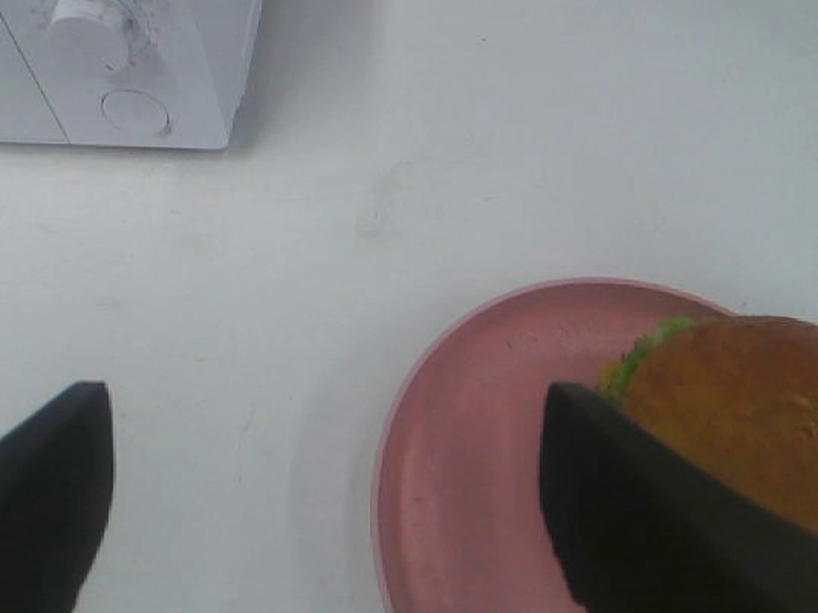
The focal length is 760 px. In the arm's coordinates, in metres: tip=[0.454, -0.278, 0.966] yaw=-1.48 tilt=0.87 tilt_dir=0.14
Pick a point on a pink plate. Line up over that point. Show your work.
Pink plate: pixel (482, 467)
Where the gripper would land: (348, 577)
Error right in the image ≈ 0.060 m
Error up in the image ≈ 0.044 m
Image right, in the arm's axes = (cos(yaw), sin(yaw)) = (cos(-1.48), sin(-1.48)) = (0.091, -0.996)
Image up, in the arm's axes = (-sin(yaw), cos(yaw)) = (0.996, 0.091)
Move = error right × image right + error up × image up = 0.060 × (0.091, -0.996) + 0.044 × (0.996, 0.091) = (0.049, -0.056) m
Target = tip + move = (0.454, -0.278) + (0.049, -0.056) = (0.503, -0.334) m
Length of the move = √(0.049² + (-0.056)²) = 0.074 m
Lined up to begin with (within 0.02 m)? 0.074 ≥ 0.02, so no
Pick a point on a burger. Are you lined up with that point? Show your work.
Burger: pixel (734, 405)
Where the gripper would land: (348, 577)
Error right in the image ≈ 0.128 m
Error up in the image ≈ 0.043 m
Image right, in the arm's axes = (cos(yaw), sin(yaw)) = (cos(-1.48), sin(-1.48)) = (0.091, -0.996)
Image up, in the arm's axes = (-sin(yaw), cos(yaw)) = (0.996, 0.091)
Move = error right × image right + error up × image up = 0.128 × (0.091, -0.996) + 0.043 × (0.996, 0.091) = (0.054, -0.124) m
Target = tip + move = (0.454, -0.278) + (0.054, -0.124) = (0.508, -0.402) m
Length of the move = √(0.054² + (-0.124)²) = 0.135 m
Lined up (within 0.02 m)? 0.135 ≥ 0.02, so no
